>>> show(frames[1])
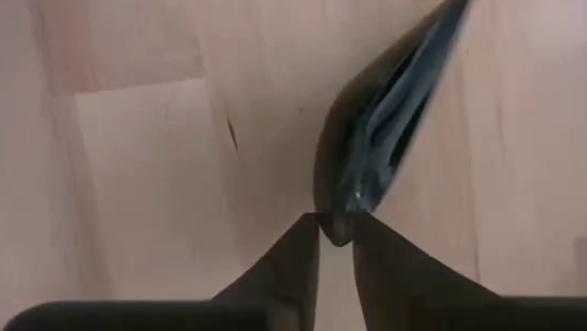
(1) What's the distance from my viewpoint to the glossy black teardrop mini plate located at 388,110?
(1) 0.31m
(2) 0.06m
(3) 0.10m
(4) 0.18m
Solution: 3
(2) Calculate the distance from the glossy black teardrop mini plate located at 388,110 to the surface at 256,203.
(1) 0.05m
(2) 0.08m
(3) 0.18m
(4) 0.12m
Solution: 1
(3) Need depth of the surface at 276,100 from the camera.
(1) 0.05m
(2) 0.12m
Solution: 2
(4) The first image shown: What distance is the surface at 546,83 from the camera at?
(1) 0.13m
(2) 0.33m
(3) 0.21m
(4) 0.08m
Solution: 1
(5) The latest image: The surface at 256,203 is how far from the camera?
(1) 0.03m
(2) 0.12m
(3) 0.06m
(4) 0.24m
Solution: 2
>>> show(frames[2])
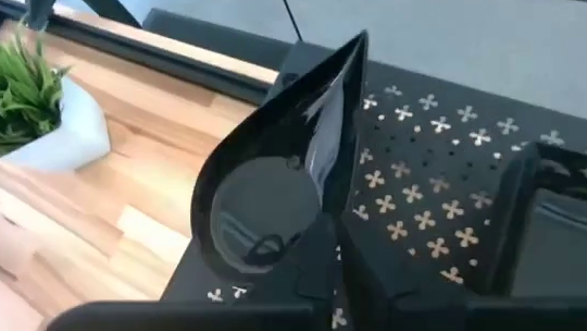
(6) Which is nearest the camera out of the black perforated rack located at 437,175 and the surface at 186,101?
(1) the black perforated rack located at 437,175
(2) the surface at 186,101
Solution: 1
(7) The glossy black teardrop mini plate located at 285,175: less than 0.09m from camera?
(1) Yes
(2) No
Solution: 2
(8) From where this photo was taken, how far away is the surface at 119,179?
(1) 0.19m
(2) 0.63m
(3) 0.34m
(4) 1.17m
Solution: 3
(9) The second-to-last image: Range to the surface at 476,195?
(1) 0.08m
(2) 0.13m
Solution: 2
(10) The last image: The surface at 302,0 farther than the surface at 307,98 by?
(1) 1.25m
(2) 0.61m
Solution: 1
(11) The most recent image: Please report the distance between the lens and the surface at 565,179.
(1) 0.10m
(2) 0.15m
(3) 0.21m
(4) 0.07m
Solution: 1
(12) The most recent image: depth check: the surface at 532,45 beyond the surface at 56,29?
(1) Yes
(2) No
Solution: 1
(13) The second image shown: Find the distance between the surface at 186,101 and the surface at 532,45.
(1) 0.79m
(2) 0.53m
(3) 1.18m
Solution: 3
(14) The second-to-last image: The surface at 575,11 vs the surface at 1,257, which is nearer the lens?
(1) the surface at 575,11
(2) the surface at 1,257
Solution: 2
